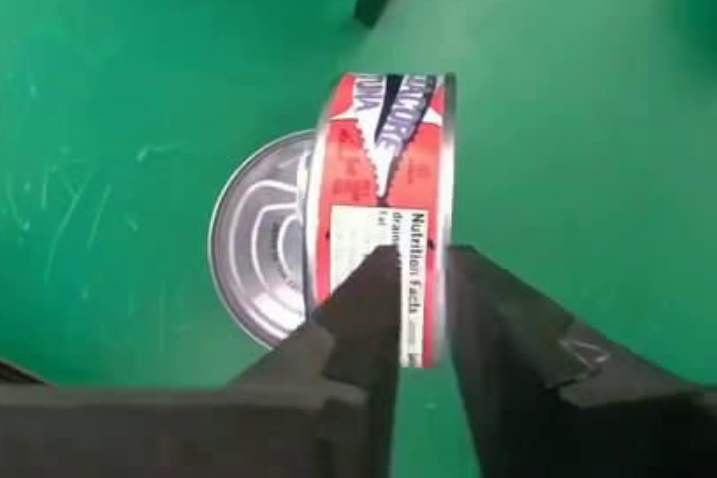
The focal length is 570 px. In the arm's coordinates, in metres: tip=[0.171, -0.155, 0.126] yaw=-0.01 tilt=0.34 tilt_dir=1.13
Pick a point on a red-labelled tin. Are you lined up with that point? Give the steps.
Red-labelled tin: pixel (394, 201)
Going straight down, the gripper lands at: (408, 252)
Gap right in the picture ≈ -0.003 m
Gap up in the picture ≈ 0.011 m
Picture right, in the arm's axes = (cos(yaw), sin(yaw)) = (cos(-0.01), sin(-0.01)) = (1.000, -0.010)
Picture up, in the arm's axes = (-sin(yaw), cos(yaw)) = (0.010, 1.000)
Move = gap right × picture right + gap up × picture up = -0.003 × (1.000, -0.010) + 0.011 × (0.010, 1.000) = (-0.003, 0.011) m
Target = tip + move = (0.171, -0.155) + (-0.003, 0.011) = (0.168, -0.144) m
Distance to move = √((-0.003)² + 0.011²) = 0.011 m
Lined up (within 0.02 m)? 0.011 < 0.02, so yes
